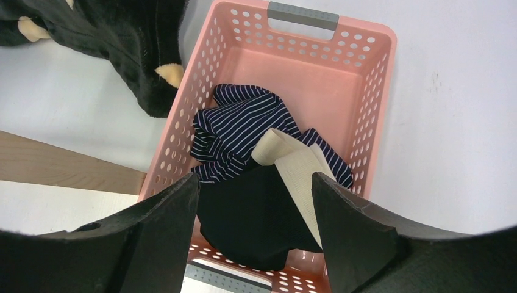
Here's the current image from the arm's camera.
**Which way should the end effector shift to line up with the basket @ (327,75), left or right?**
Right, as far as I can tell.

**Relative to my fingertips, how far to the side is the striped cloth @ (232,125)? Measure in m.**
0.025 metres to the left to line up with the striped cloth @ (232,125).

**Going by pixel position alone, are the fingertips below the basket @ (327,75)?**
Yes.

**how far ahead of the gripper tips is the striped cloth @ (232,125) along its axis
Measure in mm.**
118 millimetres.

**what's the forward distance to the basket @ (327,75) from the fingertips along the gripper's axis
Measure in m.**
Approximately 0.222 metres.

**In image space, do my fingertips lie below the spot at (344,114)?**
Yes.

